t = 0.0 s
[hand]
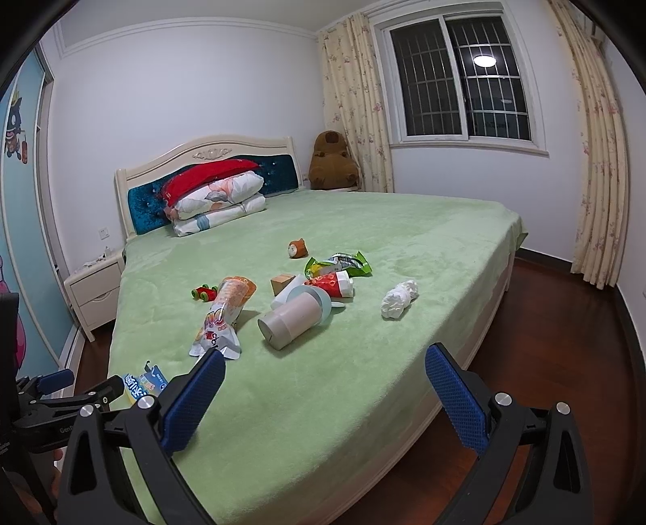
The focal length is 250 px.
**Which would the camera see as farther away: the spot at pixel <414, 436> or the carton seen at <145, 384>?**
The spot at pixel <414, 436>.

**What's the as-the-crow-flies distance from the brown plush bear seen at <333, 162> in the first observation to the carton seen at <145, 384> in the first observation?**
255.7 cm.

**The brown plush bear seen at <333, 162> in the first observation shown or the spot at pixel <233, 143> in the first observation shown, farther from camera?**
The brown plush bear seen at <333, 162> in the first observation shown.

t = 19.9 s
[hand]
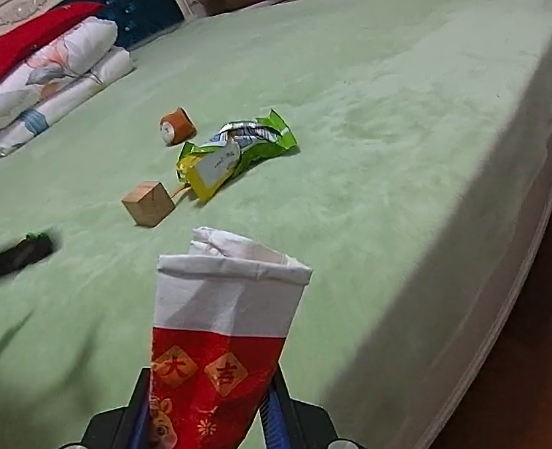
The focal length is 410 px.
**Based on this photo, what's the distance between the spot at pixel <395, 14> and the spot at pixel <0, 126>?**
132.9 cm.

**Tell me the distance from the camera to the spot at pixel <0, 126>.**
121.1 cm.

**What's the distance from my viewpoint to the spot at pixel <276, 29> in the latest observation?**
110.4 cm.

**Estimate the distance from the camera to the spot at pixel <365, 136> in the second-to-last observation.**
217.2 cm.

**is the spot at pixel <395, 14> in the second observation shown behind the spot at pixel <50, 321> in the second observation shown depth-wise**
Yep.

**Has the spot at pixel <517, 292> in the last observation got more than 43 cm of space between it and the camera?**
Yep.

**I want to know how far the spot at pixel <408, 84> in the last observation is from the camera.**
48.2 cm.

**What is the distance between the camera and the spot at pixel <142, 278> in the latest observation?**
32.2 cm.

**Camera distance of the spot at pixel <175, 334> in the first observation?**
35.4 cm.

